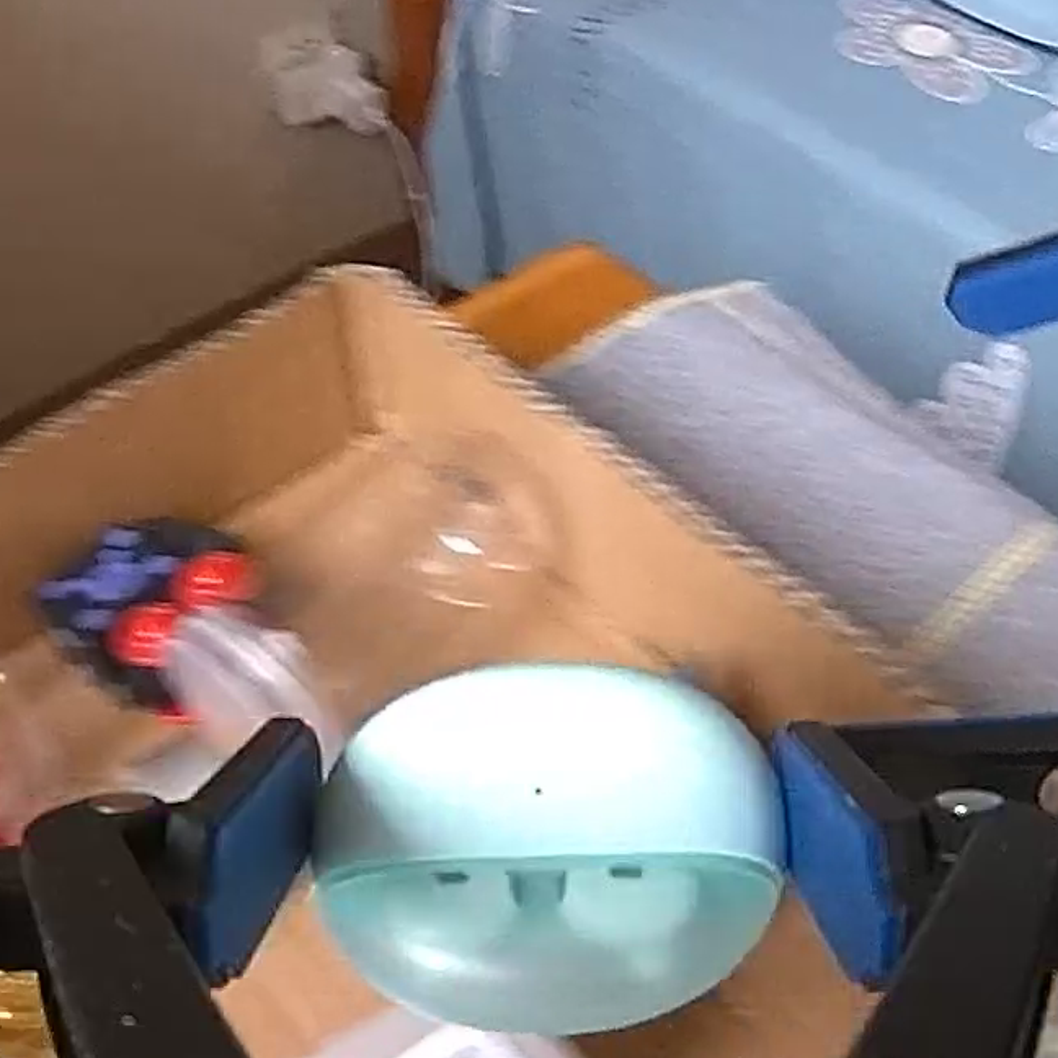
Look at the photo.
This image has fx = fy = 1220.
[request] Estimate the distance from the camera to the round mint case.
[reply] That's 12.6 cm.
[request] What distance is the cardboard box from the camera at?
[reply] It's 34.6 cm away.
[request] Let me know whether the round mint case exceeds 10 cm in width.
[reply] No.
[request] How distant is the round mint case located at (541, 844) from the cardboard box located at (268, 425)?
[reply] Best guess: 23.9 cm.
